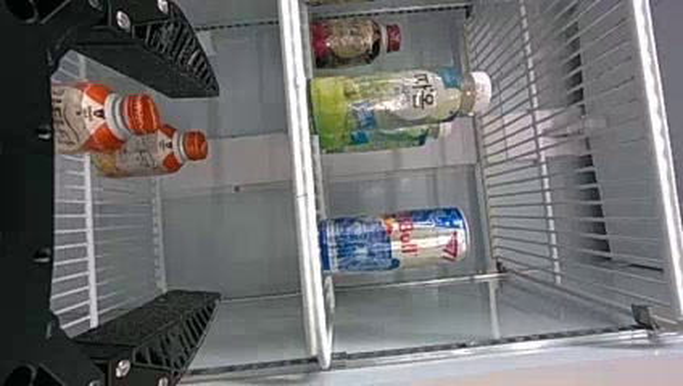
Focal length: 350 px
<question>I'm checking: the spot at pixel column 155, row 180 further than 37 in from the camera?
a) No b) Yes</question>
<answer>a</answer>
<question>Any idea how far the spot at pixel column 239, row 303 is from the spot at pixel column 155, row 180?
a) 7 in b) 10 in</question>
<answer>b</answer>
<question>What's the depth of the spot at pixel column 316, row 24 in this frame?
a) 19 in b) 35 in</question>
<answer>a</answer>
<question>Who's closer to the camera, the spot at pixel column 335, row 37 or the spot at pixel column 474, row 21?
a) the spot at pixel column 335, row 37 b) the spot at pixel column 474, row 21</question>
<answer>a</answer>
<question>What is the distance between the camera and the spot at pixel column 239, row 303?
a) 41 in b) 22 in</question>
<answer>b</answer>
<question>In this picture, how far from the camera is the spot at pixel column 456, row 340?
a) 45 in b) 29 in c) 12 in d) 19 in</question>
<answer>c</answer>
